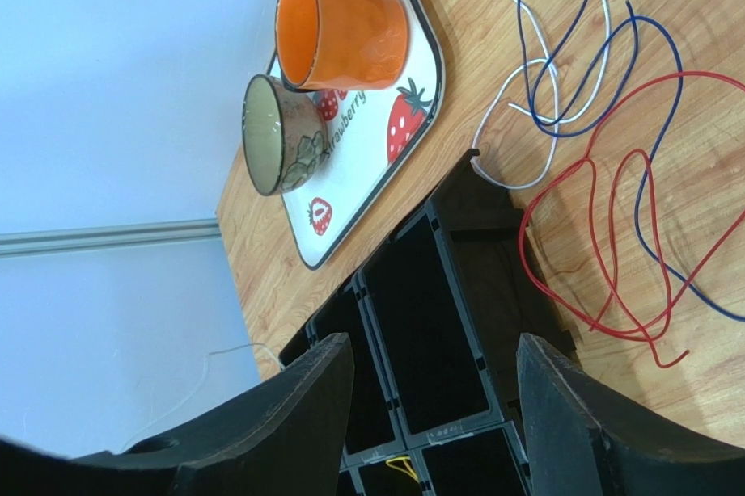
Q1. As the wrist camera sees it, which direction, right or left, takes the gripper away from contact with the orange cup?
A1. Right.

Q2. Quick one, camera's view: which side of the orange cup is closer to the gripper, right or left?
A2. Right.

